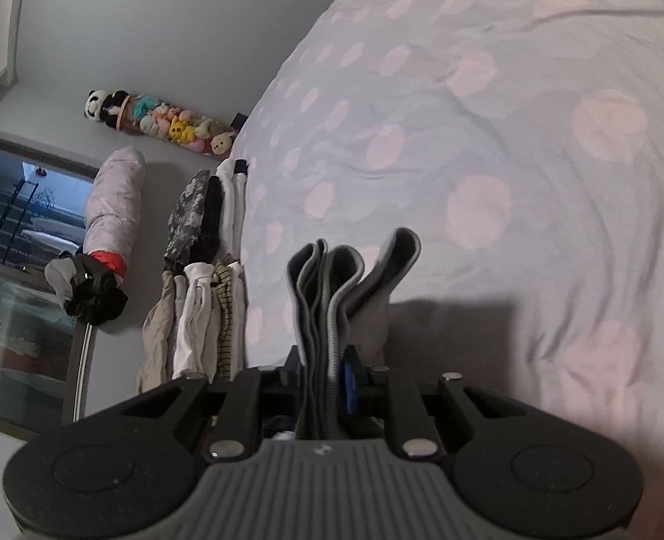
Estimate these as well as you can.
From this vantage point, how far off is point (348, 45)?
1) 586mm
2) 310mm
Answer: 1
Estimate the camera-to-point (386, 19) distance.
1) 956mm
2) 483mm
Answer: 2
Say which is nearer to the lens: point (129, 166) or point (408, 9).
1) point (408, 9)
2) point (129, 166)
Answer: 1
